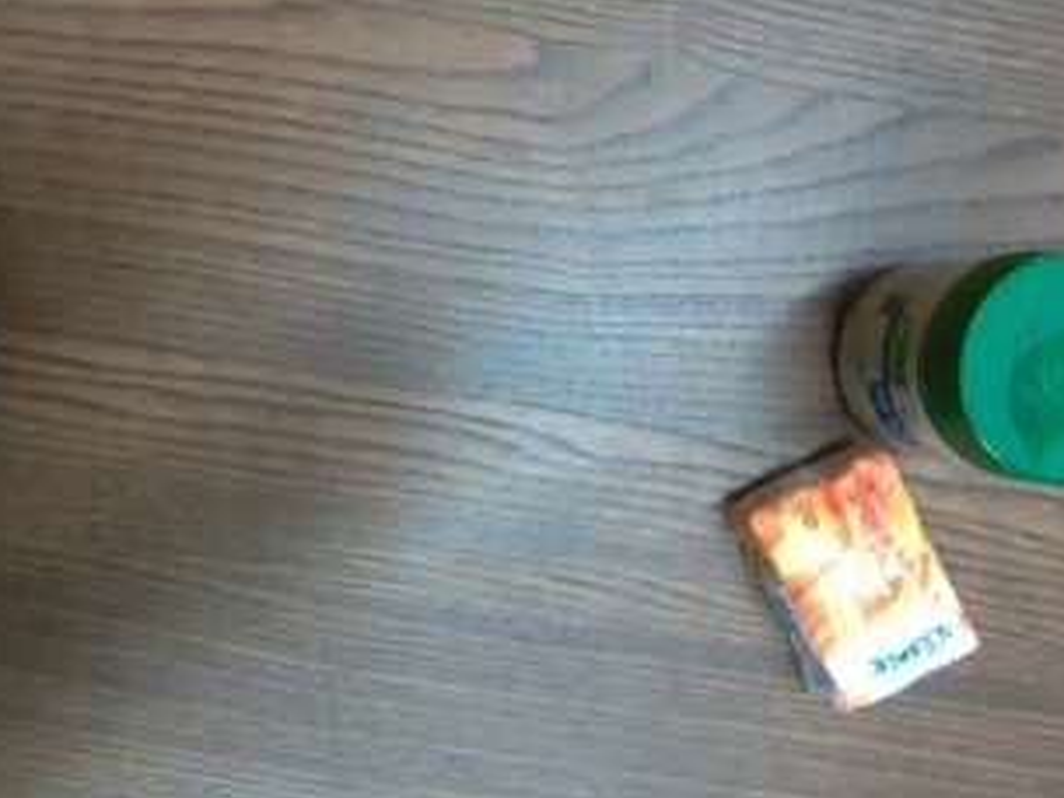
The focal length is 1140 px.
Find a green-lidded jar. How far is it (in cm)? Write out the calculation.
Pixel: (1013, 355)
Edge pixels: (1011, 253), (1011, 474)
Size in pixels = 474 - 253 = 221 px
Physical size ~ 6.1 cm
Depth = focal length * physical size / size in pixels = 1140 * 6.1 / 221 = 31.5 cm
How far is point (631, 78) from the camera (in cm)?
38.3
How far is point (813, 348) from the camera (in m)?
0.392
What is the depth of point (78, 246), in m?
0.376
